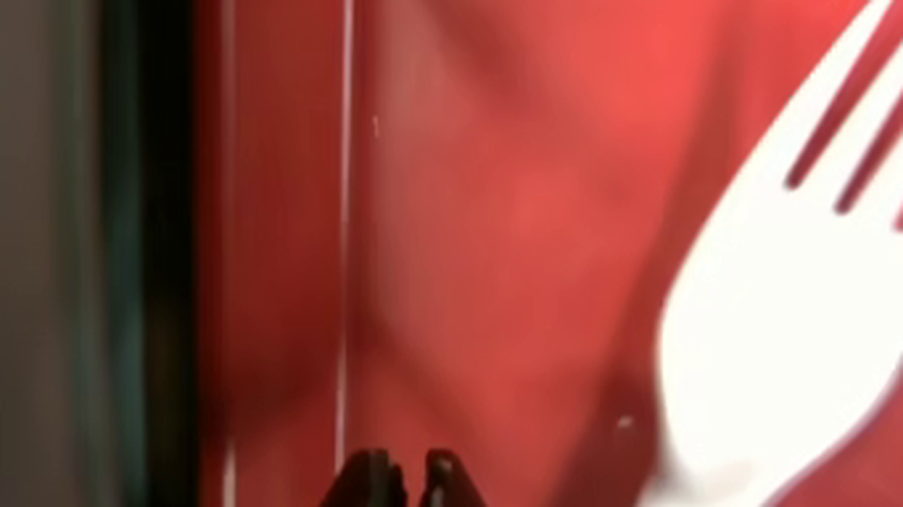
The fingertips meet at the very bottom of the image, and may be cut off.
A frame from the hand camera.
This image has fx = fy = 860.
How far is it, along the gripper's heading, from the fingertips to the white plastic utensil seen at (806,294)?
0.013 meters
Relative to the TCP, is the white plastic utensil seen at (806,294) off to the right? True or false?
true
